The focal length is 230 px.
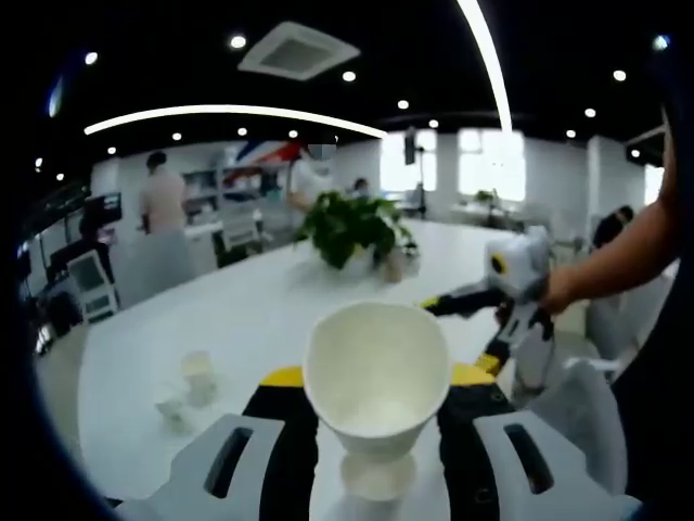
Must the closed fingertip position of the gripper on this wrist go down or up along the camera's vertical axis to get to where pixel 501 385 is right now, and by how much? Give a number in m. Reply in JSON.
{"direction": "down", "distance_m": 0.170}

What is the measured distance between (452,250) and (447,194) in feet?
15.80

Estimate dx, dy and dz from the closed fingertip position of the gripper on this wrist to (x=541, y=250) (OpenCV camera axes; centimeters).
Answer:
(21.0, -7.1, 10.0)

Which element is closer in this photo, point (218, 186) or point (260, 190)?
point (218, 186)

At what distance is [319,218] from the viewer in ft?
2.37

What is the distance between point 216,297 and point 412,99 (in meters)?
5.08

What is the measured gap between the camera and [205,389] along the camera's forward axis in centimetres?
27.5

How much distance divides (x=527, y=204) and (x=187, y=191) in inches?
294.25

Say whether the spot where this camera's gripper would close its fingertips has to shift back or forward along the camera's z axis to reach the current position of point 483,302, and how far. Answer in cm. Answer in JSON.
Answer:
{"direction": "forward", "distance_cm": 18.5}

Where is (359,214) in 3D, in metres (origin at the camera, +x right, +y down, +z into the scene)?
(-0.035, -0.165, 0.716)

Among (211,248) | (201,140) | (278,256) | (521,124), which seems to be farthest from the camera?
(521,124)

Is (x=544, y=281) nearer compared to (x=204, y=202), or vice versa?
(x=544, y=281)

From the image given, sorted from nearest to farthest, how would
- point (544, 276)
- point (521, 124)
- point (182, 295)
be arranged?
1. point (544, 276)
2. point (182, 295)
3. point (521, 124)

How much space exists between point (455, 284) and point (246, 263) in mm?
969

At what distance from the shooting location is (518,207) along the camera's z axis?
4.46 metres

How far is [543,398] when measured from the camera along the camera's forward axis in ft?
0.81

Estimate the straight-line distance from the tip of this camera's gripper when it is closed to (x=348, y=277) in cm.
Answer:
72.7

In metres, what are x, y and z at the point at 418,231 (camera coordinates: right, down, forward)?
(0.333, -0.247, 1.593)

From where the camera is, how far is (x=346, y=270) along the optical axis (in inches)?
32.19

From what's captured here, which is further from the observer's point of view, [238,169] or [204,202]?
[238,169]

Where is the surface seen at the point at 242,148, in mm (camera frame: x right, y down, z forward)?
(-3050, -2822, 4354)

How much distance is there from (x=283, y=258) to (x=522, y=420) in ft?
3.77

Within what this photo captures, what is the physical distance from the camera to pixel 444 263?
967 mm

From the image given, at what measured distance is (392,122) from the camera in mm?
4837

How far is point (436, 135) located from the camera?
16.583 feet

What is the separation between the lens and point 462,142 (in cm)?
477.6

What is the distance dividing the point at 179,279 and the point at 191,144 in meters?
4.71
